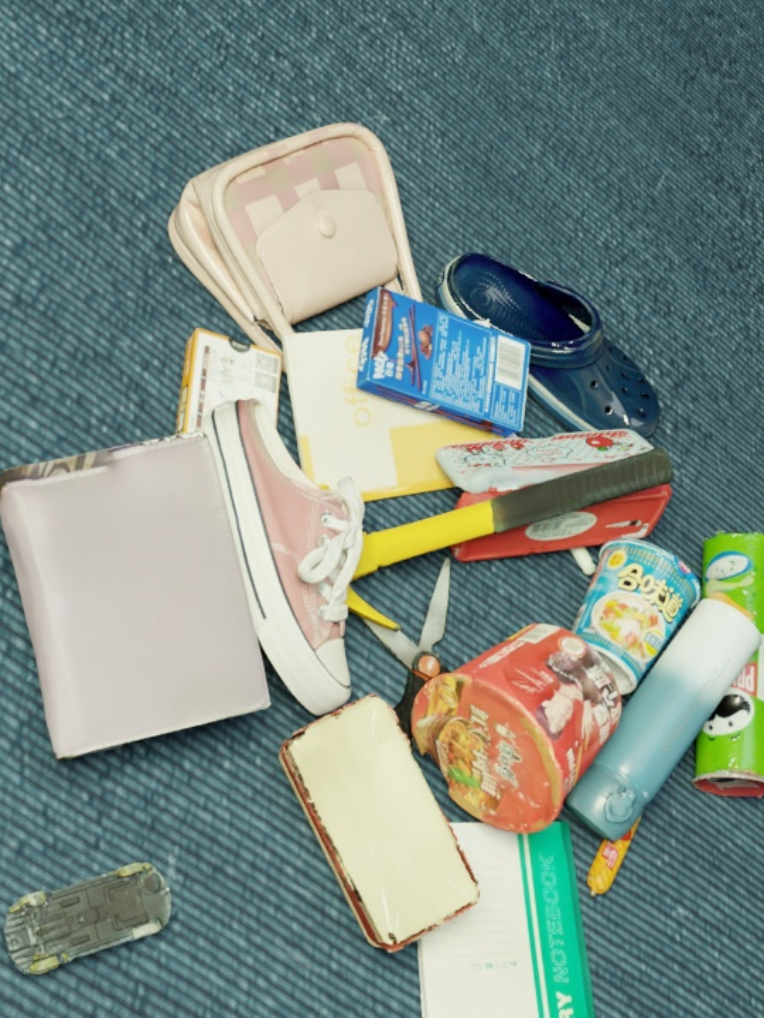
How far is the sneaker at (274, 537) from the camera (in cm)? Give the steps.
Edge pixels: (254, 398), (332, 711)
True size parallel to the image plane ≈ 23.5 cm
Apparent size = √((332 - 254)² + (711 - 398)²) = 323 px
Focal length ≈ 1300 px
Depth = focal length · true size / apparent size = 1300 · 23.5 / 323 = 94.6 cm
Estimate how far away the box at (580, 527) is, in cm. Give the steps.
Edge pixels: (457, 507), (667, 486)
True size parallel to the image plane ≈ 18.4 cm
Apparent size = √((667 - 457)² + (507 - 486)²) = 211 px
Depth = focal length · true size / apparent size = 1300 · 18.4 / 211 = 113.4 cm
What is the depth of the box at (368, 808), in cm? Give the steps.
Edge pixels: (325, 715), (431, 930)
True size parallel to the image plane ≈ 17.2 cm
Apparent size = √((431 - 325)² + (930 - 715)²) = 240 px
Depth = focal length · true size / apparent size = 1300 · 17.2 / 240 = 93.2 cm
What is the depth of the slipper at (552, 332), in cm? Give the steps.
Edge pixels: (466, 252), (648, 436)
True size parallel to the image plane ≈ 24.2 cm
Apparent size = √((648 - 466)² + (436 - 252)²) = 259 px
Depth = focal length · true size / apparent size = 1300 · 24.2 / 259 = 121.5 cm
